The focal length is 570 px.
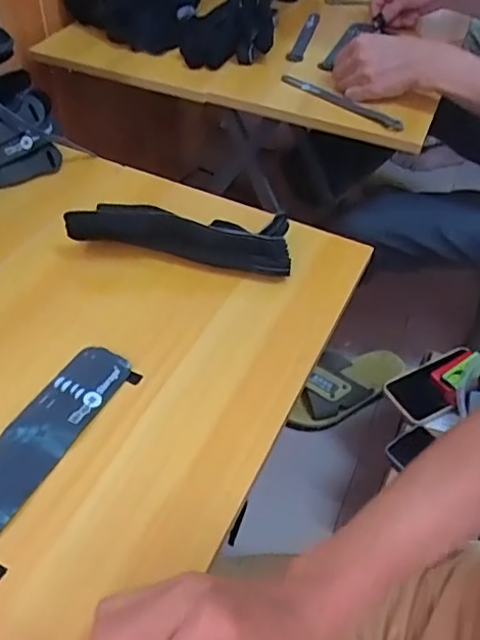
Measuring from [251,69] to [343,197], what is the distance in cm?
71.6

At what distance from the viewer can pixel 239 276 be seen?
52.4 cm

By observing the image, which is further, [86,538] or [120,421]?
[120,421]

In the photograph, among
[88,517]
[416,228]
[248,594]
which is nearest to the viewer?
[248,594]

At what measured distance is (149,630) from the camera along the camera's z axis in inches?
9.77

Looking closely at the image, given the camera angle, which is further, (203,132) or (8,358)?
(203,132)

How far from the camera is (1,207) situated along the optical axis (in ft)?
1.905

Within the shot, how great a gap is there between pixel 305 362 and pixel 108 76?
1.873ft

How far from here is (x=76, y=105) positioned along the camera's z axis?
52.05 inches

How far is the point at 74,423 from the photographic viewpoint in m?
0.403

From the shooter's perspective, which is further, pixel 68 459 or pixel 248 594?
pixel 68 459

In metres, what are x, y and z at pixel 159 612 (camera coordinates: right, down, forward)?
(-0.036, 0.130, 0.252)

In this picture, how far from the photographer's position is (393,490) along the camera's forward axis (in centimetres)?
33.9

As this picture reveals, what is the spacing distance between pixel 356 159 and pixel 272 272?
894 millimetres

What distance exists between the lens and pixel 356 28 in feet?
2.996

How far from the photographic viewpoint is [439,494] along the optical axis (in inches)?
12.81

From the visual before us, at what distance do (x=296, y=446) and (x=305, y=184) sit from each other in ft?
2.465

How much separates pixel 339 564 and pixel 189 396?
173 mm

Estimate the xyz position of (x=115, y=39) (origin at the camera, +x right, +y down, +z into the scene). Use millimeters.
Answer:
(-189, -427, 849)

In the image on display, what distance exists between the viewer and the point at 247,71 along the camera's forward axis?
2.650ft

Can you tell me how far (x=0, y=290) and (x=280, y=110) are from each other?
1.449 feet

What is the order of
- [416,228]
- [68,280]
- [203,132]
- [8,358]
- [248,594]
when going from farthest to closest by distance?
[203,132] → [416,228] → [68,280] → [8,358] → [248,594]

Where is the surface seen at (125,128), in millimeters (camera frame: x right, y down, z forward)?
(-283, -472, 1374)
